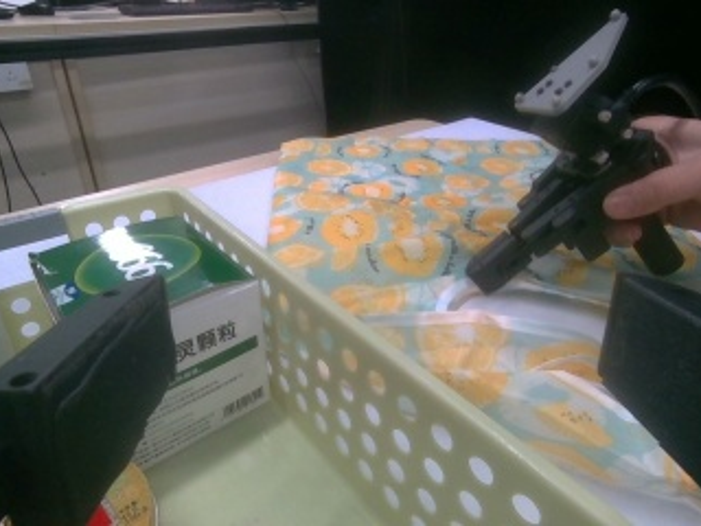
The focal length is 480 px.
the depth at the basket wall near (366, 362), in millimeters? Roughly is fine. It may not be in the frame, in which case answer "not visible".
170 millimeters or so.
